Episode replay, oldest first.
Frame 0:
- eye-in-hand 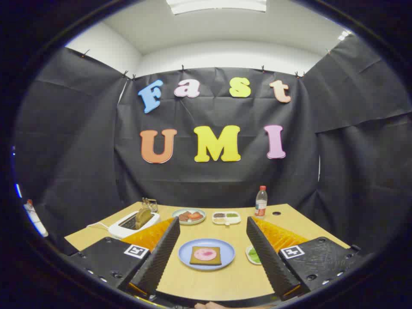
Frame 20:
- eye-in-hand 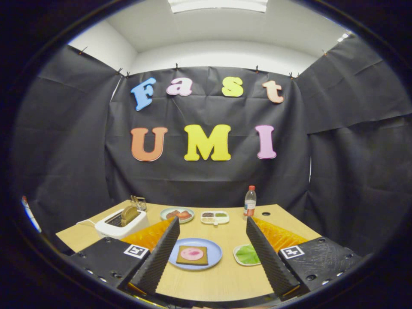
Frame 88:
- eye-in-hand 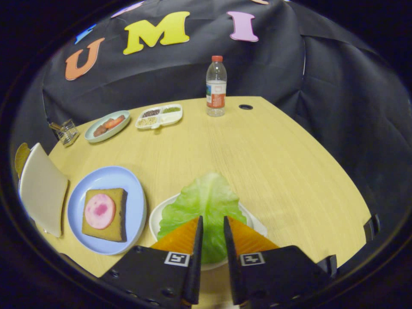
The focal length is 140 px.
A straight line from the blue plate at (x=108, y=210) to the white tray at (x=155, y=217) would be 88 mm long.
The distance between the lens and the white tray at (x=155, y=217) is 184 mm.
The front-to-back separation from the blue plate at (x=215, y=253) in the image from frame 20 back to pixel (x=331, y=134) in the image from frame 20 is 333 mm.
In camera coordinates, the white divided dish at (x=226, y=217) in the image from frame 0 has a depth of 703 mm.
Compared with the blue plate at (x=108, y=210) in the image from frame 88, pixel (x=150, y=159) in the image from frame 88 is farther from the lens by 137 mm.
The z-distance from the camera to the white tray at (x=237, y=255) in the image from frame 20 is 351 mm.
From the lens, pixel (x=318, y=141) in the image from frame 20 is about 859 mm away.
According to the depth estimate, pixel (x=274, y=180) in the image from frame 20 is 1036 mm from the camera.
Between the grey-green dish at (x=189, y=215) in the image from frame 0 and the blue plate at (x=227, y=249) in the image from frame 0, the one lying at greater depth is the grey-green dish.
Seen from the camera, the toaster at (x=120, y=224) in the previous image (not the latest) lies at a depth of 316 mm.
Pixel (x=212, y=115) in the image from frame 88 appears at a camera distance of 455 mm.
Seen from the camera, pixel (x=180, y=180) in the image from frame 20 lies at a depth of 1030 mm.
